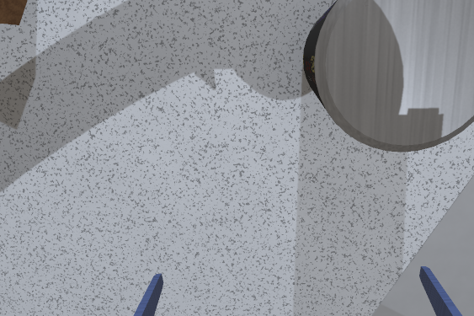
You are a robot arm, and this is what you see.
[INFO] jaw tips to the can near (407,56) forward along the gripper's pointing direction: 4.6 centimetres
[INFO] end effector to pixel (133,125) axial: 15.3 centimetres
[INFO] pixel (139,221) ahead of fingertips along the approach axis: 14.1 centimetres
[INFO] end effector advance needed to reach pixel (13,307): 13.2 centimetres
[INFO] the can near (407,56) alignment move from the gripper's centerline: right 4.5 centimetres, up 6.5 centimetres
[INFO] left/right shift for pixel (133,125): left 10.8 centimetres
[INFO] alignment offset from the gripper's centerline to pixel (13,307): left 22.9 centimetres, down 16.5 centimetres
